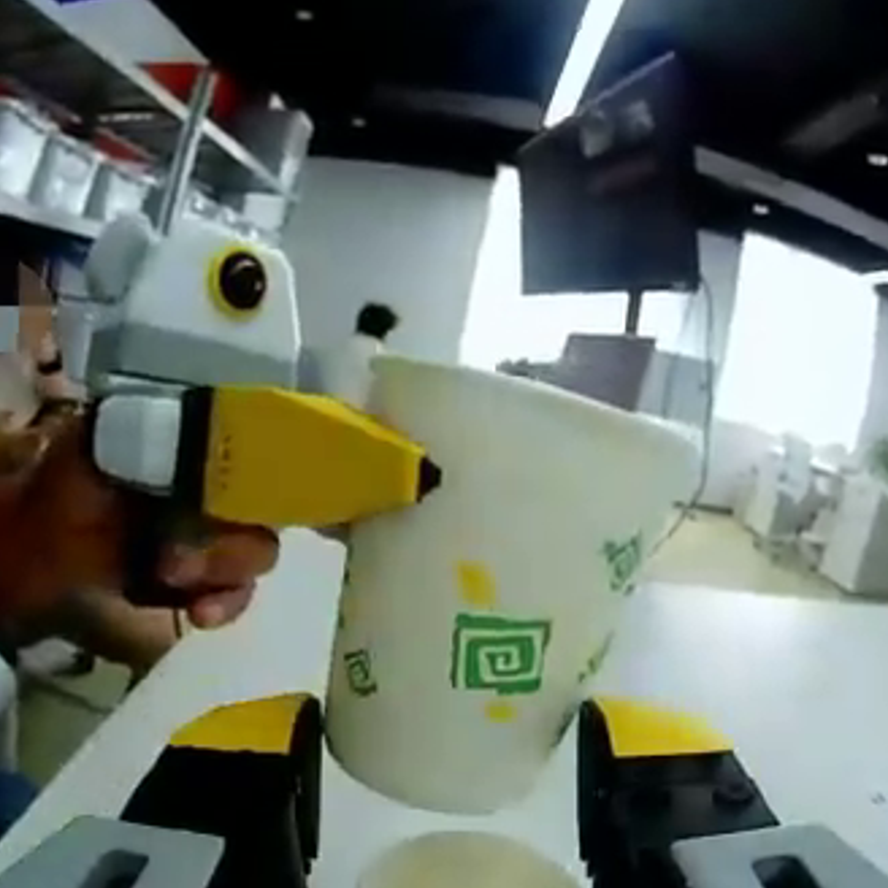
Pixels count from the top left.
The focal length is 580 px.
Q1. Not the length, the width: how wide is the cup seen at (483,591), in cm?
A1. 5.3 cm

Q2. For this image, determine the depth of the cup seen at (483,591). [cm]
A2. 9.6 cm

